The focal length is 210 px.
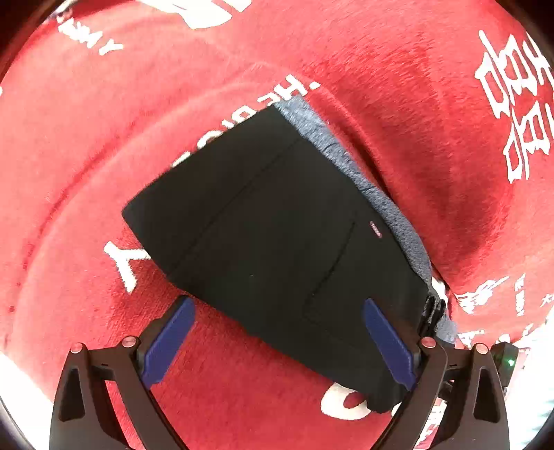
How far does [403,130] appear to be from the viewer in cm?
21.2

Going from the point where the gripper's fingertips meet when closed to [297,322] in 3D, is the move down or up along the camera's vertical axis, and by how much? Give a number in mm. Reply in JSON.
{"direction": "down", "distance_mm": 25}

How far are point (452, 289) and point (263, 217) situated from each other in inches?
18.53

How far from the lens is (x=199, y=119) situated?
0.161 metres

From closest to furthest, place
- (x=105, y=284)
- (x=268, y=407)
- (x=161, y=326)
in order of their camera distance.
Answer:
(x=161, y=326)
(x=105, y=284)
(x=268, y=407)

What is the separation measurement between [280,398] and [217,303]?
0.108m

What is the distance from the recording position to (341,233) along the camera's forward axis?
16.9cm

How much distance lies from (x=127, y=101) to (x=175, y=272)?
0.164 meters

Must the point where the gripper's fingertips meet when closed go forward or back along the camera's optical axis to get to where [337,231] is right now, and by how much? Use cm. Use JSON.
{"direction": "forward", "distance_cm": 3.6}

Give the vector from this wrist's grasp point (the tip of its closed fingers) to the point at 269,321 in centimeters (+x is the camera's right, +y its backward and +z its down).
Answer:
(-0.6, 0.0, 2.0)

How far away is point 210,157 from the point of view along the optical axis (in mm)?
123

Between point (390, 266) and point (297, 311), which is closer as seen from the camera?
point (297, 311)

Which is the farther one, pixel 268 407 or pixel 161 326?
pixel 268 407

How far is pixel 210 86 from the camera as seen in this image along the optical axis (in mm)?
184

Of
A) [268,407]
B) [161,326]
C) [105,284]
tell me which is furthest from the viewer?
[268,407]

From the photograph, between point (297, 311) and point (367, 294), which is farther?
point (367, 294)

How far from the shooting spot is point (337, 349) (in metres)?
0.154

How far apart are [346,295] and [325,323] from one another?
30 mm

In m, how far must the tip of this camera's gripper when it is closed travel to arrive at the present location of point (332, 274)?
0.050

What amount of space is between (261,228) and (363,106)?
0.696ft

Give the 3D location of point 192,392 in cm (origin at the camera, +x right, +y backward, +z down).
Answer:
(-6.1, -11.2, 11.0)

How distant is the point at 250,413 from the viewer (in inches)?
5.06

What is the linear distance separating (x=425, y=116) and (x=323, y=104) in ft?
0.426

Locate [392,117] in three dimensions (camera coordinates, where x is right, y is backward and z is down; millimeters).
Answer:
(141, -208, -147)

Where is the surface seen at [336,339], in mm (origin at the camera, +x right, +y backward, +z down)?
(46, -154, 83)

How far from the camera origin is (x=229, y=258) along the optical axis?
4.79 inches

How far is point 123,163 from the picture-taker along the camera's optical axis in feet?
0.410
